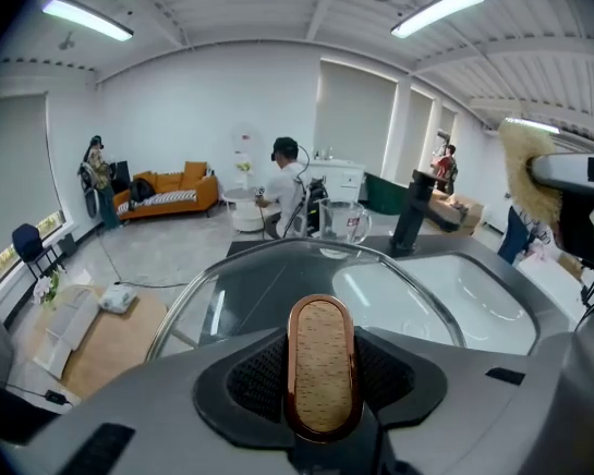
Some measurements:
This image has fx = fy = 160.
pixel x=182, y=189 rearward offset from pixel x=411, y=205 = 2.1 m.
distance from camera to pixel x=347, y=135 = 2.6 m.
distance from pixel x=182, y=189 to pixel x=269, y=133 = 1.6 m.
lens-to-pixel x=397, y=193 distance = 2.5 m.
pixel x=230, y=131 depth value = 2.3 m.
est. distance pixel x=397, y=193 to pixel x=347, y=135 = 1.3 m.
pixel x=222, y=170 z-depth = 2.6 m.
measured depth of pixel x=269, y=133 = 2.4 m.
